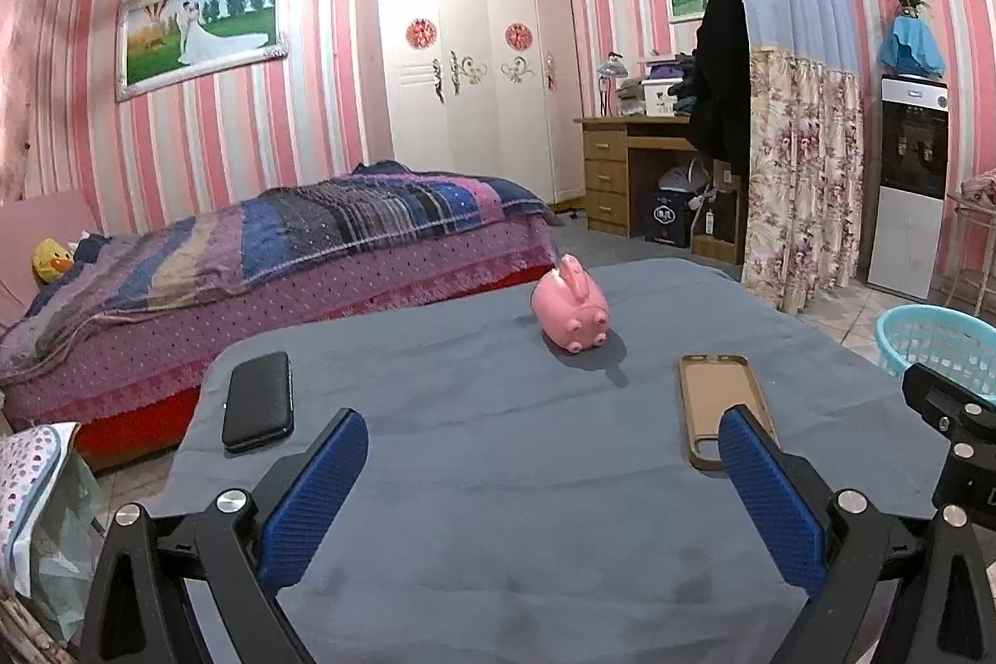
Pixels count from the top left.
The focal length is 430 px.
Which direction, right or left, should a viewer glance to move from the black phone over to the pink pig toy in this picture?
right

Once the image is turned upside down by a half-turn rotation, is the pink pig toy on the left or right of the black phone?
left

